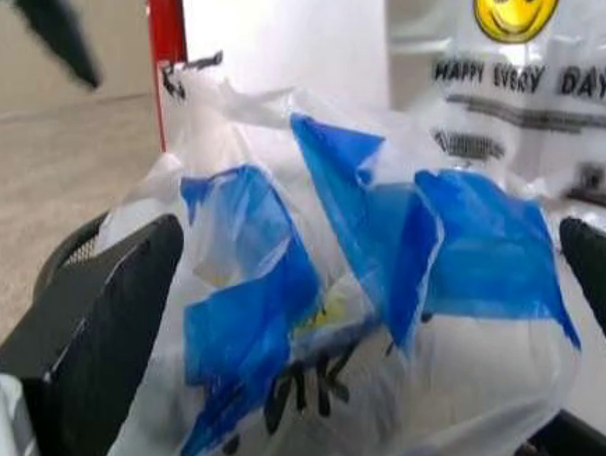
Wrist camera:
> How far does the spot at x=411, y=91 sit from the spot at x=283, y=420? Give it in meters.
0.404 meters
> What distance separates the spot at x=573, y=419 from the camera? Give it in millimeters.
467 millimeters
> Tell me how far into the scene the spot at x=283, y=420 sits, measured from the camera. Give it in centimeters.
20.4 centimeters
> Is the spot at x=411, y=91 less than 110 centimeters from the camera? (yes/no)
Yes
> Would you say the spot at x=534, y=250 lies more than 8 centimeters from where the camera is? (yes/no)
Yes
